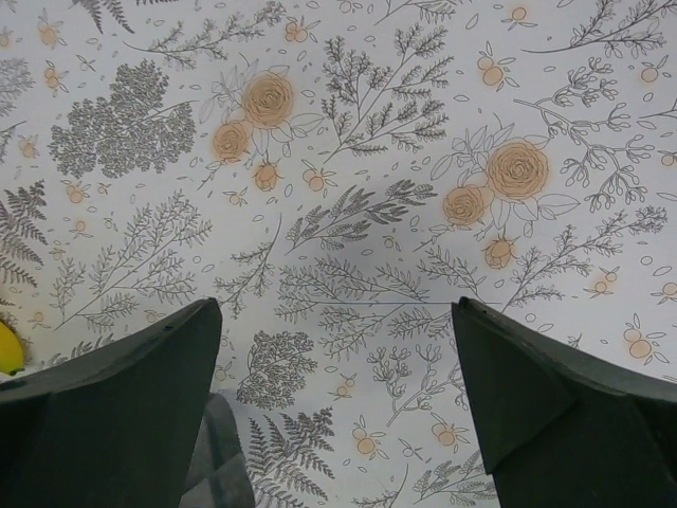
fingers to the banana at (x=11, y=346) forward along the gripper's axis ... 7.8 centimetres
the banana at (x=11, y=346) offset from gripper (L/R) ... left 27.1 centimetres
